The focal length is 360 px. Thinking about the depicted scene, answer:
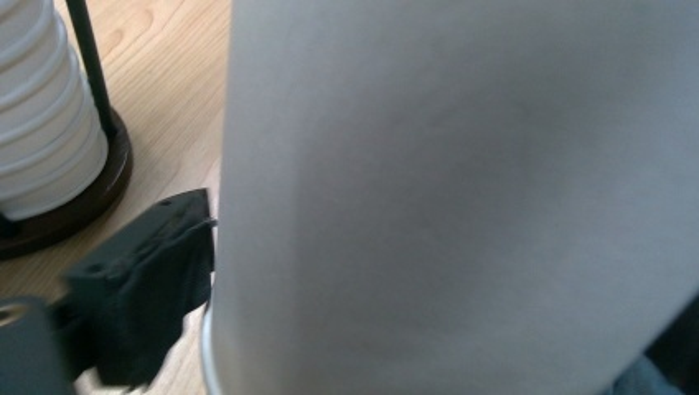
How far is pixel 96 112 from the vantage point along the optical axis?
170 millimetres

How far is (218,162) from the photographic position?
0.212 m

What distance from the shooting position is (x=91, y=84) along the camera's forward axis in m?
0.163

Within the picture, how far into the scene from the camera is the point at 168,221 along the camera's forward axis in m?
0.076

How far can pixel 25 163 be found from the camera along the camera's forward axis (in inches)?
5.37

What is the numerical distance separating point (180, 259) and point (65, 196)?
0.428 feet

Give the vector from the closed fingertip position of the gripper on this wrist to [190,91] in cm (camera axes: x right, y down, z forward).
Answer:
(-11.6, -7.3, 12.5)

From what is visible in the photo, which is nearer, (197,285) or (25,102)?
(197,285)

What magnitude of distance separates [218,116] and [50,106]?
0.103 metres

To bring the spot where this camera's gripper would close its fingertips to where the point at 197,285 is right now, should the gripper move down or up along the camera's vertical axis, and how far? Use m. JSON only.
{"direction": "down", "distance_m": 0.017}

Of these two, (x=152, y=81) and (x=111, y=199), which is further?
(x=152, y=81)

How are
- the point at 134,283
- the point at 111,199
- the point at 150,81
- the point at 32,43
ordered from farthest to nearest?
1. the point at 150,81
2. the point at 111,199
3. the point at 32,43
4. the point at 134,283

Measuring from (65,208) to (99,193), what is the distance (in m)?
0.015

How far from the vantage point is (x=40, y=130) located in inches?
5.31

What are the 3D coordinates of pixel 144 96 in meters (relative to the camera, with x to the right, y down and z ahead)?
(-0.130, -0.064, 0.224)

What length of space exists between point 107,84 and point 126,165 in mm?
73

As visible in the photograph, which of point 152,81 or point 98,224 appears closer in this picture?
point 98,224

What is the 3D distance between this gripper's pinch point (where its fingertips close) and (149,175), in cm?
14.7

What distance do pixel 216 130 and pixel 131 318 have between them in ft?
0.589

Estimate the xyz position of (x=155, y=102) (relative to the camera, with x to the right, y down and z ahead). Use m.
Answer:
(-0.122, -0.060, 0.224)

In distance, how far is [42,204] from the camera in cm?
15.4

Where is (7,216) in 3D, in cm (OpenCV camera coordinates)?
(-14.2, 0.8, 14.7)

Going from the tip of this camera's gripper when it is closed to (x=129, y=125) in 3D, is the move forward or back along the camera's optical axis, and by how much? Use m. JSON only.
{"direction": "forward", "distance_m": 0.098}

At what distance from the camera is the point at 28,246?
0.154m

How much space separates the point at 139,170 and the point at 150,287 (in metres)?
0.154

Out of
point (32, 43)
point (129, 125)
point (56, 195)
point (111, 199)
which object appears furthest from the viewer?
point (129, 125)

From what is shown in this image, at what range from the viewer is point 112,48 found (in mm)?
240
